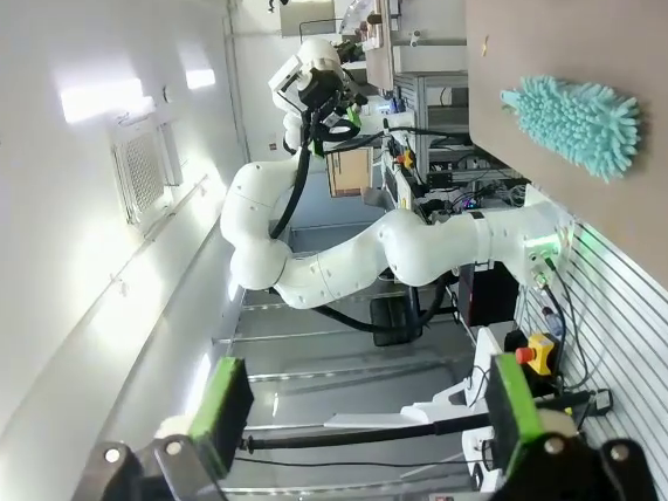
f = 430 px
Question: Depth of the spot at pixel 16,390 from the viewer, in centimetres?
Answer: 211.6 cm

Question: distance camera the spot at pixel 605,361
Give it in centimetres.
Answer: 69.6 cm

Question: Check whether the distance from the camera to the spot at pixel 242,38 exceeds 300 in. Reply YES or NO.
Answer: NO

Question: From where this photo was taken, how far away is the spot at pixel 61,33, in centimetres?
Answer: 247.7 cm

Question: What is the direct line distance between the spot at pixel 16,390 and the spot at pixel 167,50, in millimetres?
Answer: 3745 mm

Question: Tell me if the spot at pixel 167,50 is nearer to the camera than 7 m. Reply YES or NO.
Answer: YES

